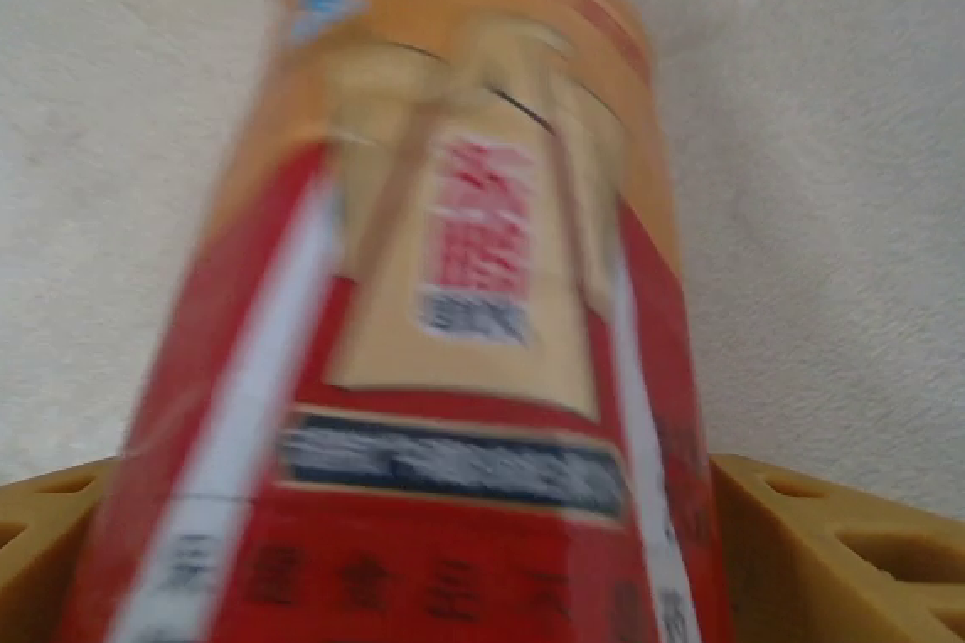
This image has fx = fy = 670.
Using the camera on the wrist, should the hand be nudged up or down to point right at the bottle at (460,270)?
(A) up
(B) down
(A) up
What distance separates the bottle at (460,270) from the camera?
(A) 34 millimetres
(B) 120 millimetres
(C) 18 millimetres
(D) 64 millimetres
(D) 64 millimetres
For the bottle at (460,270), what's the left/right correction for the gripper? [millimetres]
Right 3 millimetres.
